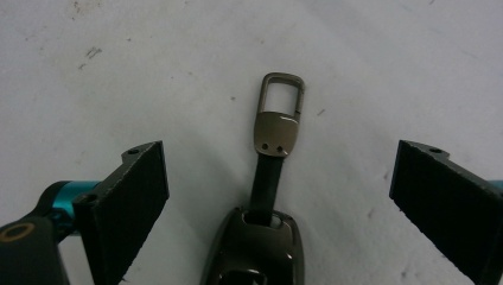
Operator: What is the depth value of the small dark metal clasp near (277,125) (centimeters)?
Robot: 11.8 centimeters
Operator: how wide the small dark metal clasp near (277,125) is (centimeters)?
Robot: 1.9 centimeters
